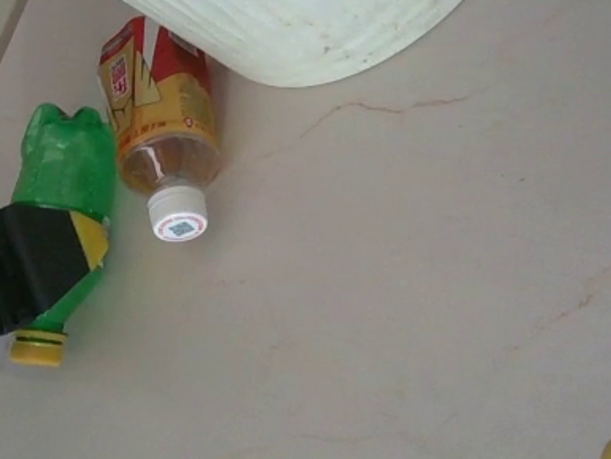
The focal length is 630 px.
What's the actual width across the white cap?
about 2.9 centimeters
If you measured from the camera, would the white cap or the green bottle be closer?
the white cap
